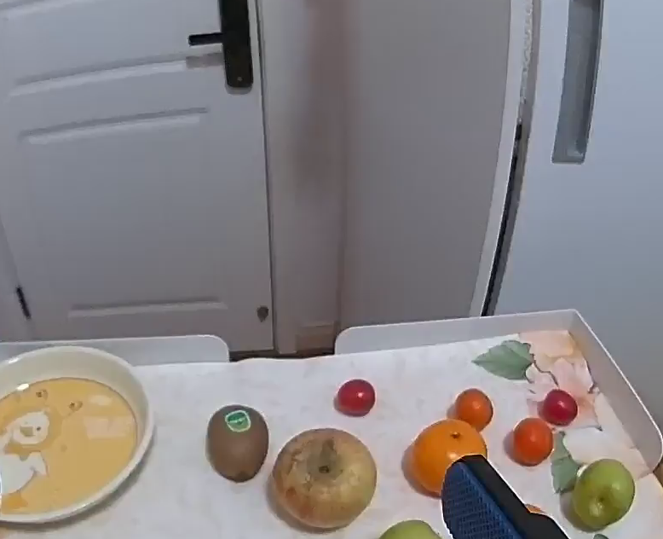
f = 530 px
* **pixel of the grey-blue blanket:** Not in frame.
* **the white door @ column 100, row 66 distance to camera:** 1.074m.
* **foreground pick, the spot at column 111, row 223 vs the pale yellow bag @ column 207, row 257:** Not in view.
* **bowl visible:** Yes.
